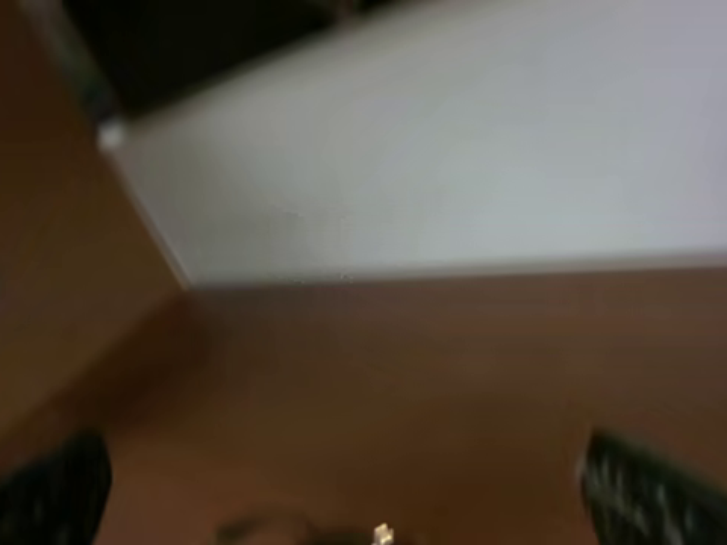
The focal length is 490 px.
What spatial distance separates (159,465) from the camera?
2.062ft

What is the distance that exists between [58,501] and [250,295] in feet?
3.114

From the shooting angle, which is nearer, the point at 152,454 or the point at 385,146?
the point at 152,454

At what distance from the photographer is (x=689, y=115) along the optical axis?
0.550 metres

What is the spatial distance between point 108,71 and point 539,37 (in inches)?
35.81

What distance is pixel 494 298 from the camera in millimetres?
717

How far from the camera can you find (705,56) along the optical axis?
20.34 inches

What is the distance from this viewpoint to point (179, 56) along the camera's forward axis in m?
0.945

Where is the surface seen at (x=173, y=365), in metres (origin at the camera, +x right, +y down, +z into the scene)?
(-0.336, 0.164, 0.857)

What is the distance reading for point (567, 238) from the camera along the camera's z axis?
0.692m

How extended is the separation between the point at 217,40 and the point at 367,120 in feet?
1.201

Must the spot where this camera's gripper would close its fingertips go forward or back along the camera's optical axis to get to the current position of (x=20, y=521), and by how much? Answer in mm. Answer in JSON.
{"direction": "back", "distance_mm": 28}

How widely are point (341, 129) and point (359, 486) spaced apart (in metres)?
0.511

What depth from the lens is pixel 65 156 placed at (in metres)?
0.984

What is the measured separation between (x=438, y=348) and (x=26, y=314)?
788 millimetres

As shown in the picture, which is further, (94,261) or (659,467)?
(94,261)

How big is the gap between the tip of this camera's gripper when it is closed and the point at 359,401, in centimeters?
53.4

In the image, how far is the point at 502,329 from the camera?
0.647 m

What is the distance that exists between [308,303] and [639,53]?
2.005 ft

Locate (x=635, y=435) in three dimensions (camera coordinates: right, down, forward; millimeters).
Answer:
(247, 148, 451)

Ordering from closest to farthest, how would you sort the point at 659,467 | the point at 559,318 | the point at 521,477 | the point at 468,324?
the point at 659,467
the point at 521,477
the point at 559,318
the point at 468,324

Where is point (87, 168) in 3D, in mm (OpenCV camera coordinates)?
(-585, -220, 1017)

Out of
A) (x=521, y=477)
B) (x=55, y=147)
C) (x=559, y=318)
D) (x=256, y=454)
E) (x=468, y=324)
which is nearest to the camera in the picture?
(x=521, y=477)

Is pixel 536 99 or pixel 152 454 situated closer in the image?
pixel 536 99

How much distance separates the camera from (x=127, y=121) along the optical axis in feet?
3.328

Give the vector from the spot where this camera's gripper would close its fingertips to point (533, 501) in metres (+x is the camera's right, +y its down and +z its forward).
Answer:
(0.150, 0.163, 0.331)

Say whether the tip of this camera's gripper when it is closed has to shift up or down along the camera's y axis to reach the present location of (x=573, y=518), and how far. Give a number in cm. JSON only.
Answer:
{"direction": "down", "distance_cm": 16.6}
